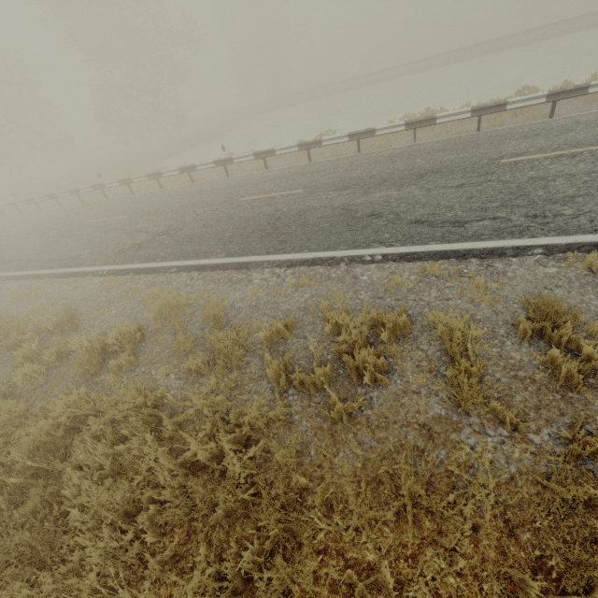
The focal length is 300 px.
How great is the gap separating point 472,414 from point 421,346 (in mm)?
1024

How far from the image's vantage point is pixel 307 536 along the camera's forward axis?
111 inches

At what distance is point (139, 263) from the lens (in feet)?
26.6

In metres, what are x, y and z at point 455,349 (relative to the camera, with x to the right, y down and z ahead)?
(1.84, 0.60, 3.51)

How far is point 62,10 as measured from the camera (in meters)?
23.8

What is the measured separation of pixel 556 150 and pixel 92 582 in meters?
10.8

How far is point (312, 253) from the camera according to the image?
6246mm

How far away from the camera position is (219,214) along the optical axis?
9.34 m

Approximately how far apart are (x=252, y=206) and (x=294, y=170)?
3.41 meters

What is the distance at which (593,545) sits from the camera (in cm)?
230

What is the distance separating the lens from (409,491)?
103 inches

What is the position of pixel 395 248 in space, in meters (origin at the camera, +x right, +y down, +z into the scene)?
(1.83, -0.96, 5.65)

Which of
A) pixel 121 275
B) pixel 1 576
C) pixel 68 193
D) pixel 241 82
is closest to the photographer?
pixel 1 576

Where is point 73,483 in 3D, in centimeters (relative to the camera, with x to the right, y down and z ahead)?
(-259, 212, 343)

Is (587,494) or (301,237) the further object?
(301,237)

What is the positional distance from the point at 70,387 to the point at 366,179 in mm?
8315

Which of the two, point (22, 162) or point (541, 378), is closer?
point (541, 378)

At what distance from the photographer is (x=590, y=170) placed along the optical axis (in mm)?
5938

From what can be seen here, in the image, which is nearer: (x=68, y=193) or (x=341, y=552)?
(x=341, y=552)

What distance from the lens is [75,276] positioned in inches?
345

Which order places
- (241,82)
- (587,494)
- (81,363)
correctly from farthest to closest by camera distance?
(241,82)
(81,363)
(587,494)

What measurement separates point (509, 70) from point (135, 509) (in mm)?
33500
